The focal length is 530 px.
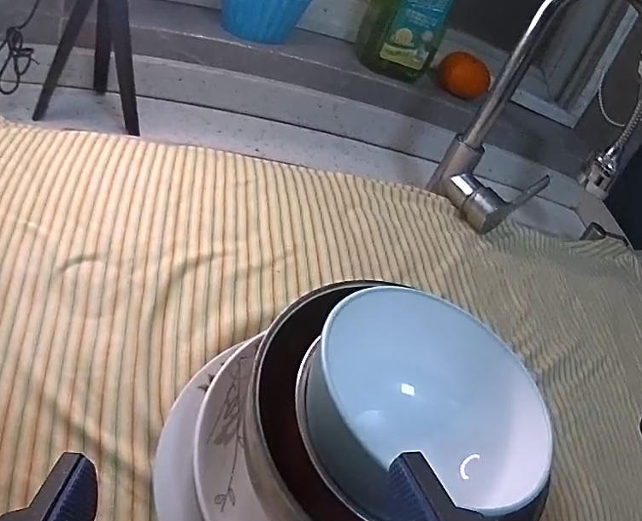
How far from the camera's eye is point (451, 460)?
0.188 m

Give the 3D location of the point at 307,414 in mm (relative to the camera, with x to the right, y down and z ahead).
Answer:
(-4, 56, 185)

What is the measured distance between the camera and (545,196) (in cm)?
76.3

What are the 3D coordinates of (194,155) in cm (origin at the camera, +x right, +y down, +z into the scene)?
(-11.3, -9.8, 46.7)

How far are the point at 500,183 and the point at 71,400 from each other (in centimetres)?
65.6

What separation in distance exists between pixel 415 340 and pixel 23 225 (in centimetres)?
28.1

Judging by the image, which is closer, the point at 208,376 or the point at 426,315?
the point at 426,315

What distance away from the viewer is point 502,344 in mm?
236

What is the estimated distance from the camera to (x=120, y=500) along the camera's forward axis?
23.2cm

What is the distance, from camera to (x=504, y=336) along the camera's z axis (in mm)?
437

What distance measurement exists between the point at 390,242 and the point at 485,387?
0.259 meters

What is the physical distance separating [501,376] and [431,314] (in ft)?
0.141

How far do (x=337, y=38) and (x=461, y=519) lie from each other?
2.276 ft

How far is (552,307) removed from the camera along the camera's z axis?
502 mm

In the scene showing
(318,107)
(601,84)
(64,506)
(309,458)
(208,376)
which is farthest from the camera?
(601,84)

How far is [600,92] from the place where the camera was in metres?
0.764

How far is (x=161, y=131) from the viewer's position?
0.534m

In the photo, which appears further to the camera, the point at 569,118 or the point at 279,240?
the point at 569,118

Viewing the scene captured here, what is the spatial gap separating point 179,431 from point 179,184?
0.783 ft

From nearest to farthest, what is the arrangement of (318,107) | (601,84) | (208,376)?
(208,376)
(318,107)
(601,84)

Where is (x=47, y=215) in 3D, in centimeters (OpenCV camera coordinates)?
(-19.8, -3.7, 34.7)

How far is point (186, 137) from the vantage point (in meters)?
0.542

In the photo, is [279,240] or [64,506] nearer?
[64,506]
